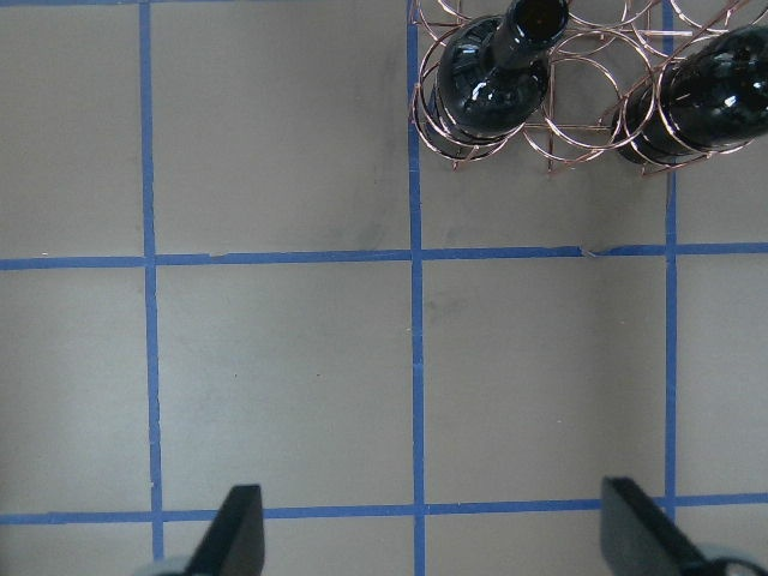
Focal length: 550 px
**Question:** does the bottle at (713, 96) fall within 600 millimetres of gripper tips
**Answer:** yes

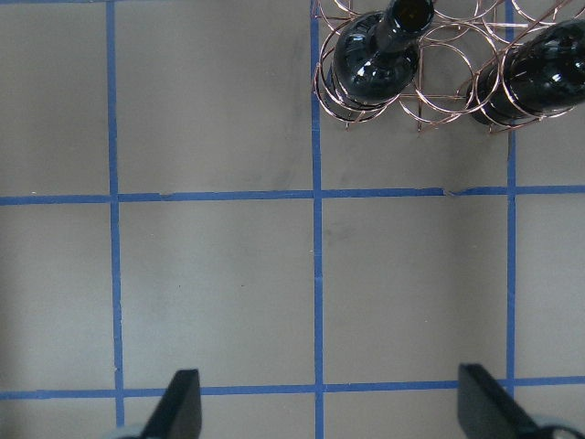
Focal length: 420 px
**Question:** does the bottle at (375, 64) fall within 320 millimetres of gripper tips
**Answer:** yes

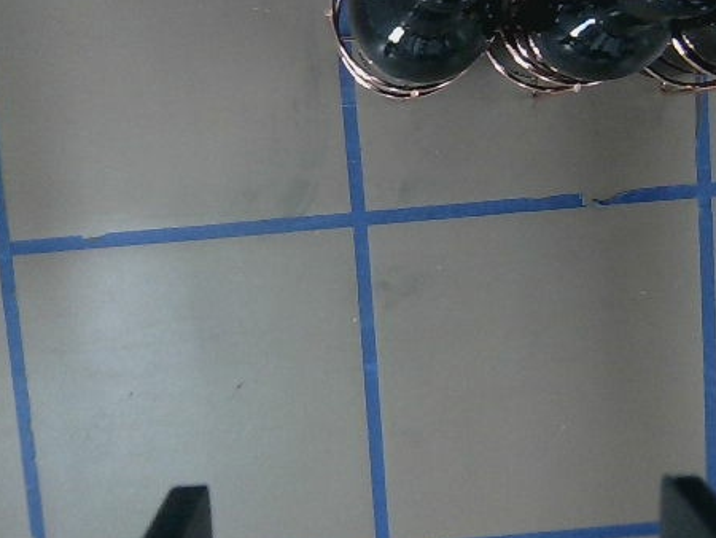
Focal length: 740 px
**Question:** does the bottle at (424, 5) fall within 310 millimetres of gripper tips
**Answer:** yes

